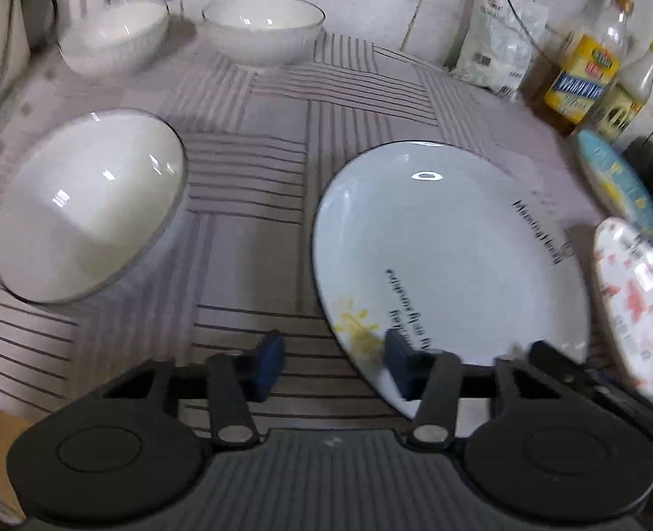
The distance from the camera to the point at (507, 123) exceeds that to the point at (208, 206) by 5.2 inches.
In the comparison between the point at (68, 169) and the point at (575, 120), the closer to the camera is the point at (68, 169).
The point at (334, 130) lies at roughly 10.4 inches from the camera.
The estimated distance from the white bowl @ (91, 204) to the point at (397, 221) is 8.0 inches.
